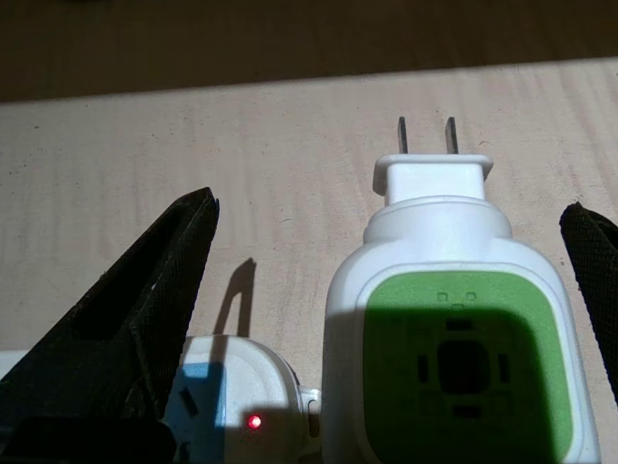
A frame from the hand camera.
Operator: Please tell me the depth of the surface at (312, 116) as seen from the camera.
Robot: The depth is 205 millimeters.
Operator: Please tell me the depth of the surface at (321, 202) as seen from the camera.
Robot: The depth is 188 millimeters.
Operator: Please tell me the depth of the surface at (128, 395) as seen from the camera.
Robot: The depth is 74 millimeters.
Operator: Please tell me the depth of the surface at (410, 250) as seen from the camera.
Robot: The depth is 86 millimeters.
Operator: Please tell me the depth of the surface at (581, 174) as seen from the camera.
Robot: The depth is 179 millimeters.
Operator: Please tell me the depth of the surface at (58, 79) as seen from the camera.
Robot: The depth is 230 millimeters.
